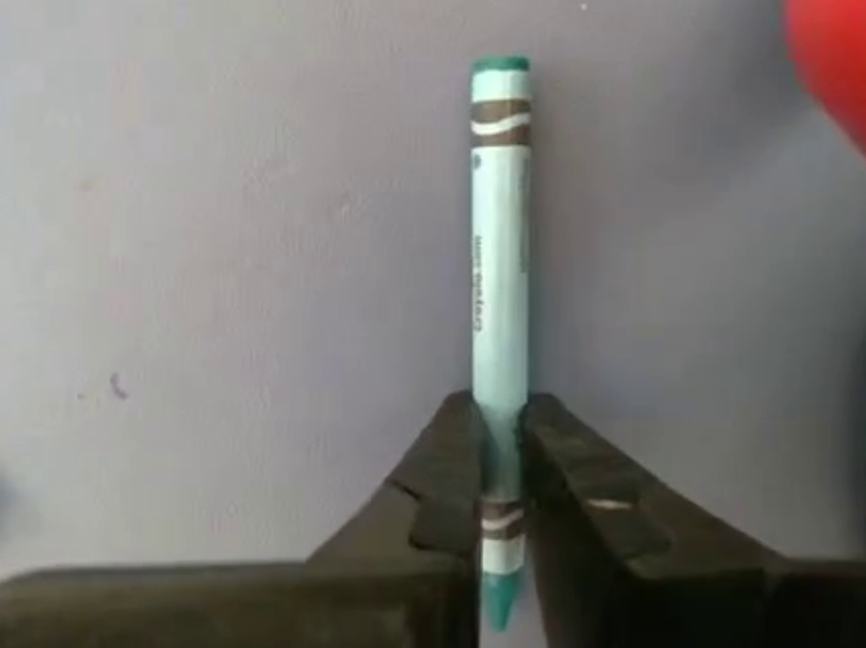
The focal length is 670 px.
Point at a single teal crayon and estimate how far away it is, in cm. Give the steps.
Pixel: (496, 229)
Endpoints: (501, 60), (501, 628)
Apparent span = 628 - 60 = 568 px
Physical span ~ 8.4 cm
Depth = focal length * physical span / apparent span = 670 * 8.4 / 568 = 9.9 cm
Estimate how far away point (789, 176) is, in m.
0.09
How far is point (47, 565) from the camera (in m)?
0.11
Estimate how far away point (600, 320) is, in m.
0.10
